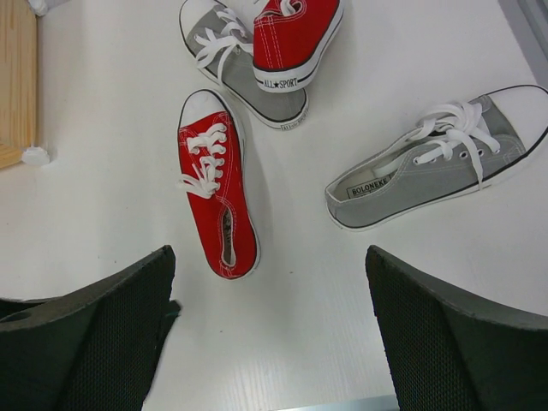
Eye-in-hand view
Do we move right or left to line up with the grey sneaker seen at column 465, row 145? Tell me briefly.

Right, that's it.

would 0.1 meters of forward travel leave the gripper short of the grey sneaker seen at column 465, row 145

Yes.

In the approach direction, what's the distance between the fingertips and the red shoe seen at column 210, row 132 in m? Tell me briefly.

0.250 meters.

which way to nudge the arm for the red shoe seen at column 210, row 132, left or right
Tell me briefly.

It's left for the red shoe seen at column 210, row 132.

